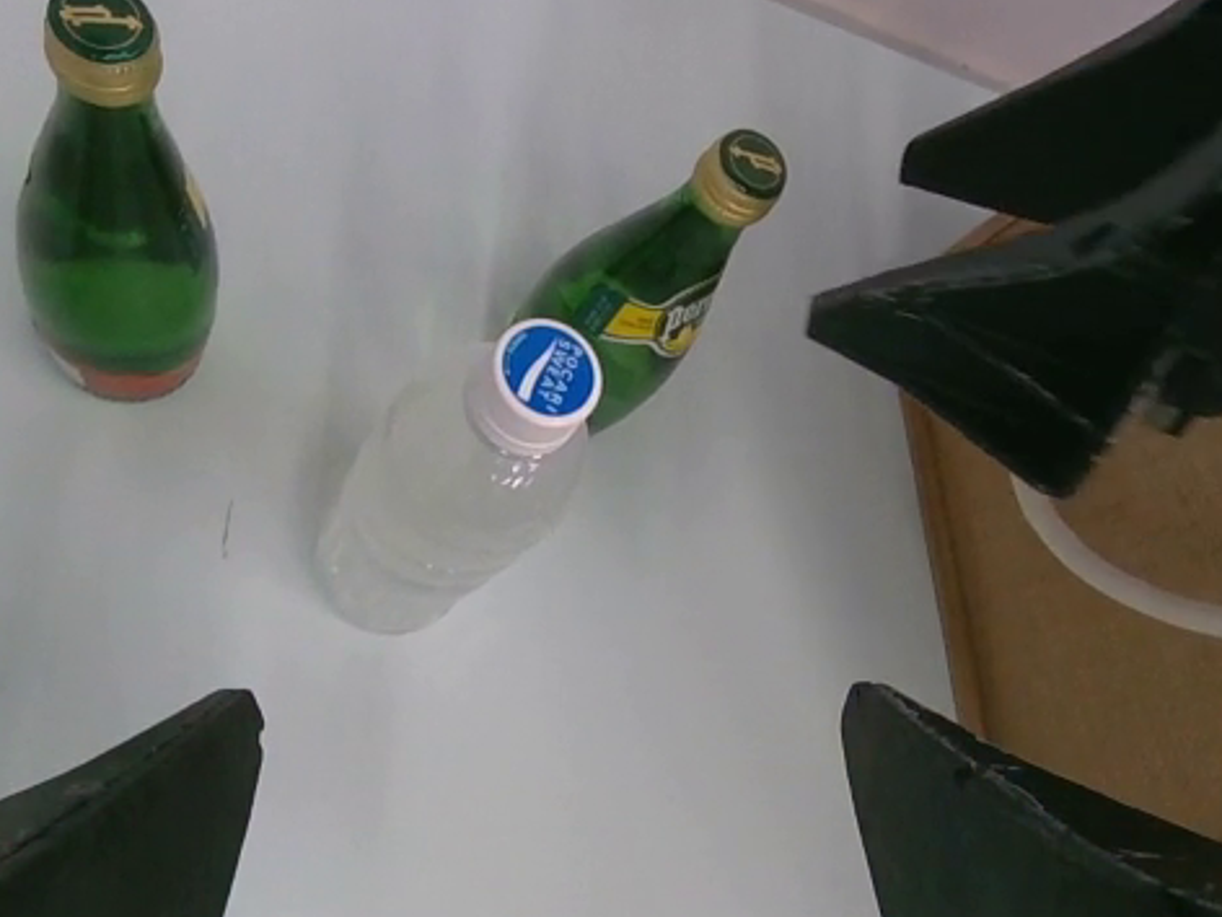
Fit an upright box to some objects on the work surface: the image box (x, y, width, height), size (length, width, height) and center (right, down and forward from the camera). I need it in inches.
clear plastic bottle: [318, 319, 285, 316], [2.1, 1.9, 8.0], [-2.4, 0.9, 13.4] in

